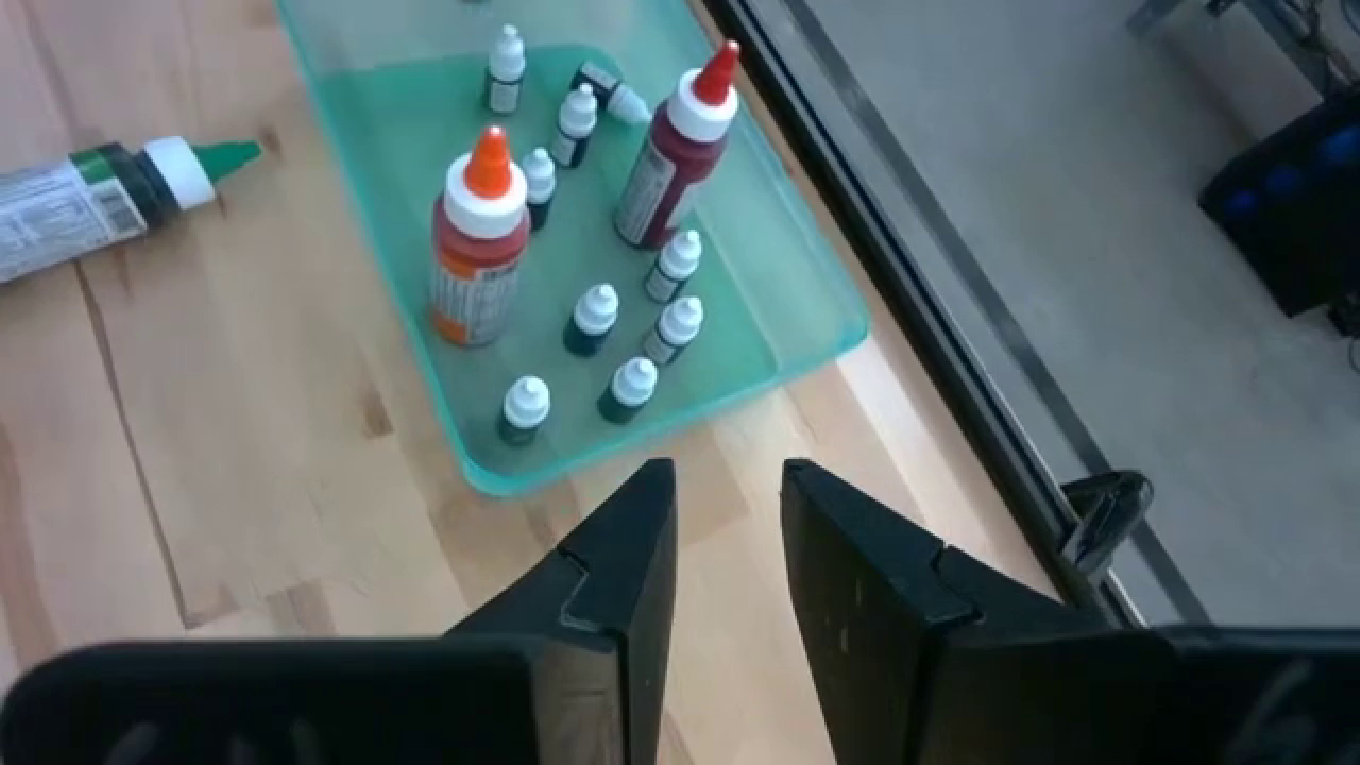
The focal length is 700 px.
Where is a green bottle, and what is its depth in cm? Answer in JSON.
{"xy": [81, 202], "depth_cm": 25.2}
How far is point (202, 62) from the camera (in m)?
0.32
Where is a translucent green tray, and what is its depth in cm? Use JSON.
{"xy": [394, 92], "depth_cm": 35.1}
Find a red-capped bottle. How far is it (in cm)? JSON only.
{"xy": [687, 137], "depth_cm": 29.2}
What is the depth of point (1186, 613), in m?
1.51
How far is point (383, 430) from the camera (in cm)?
28.6
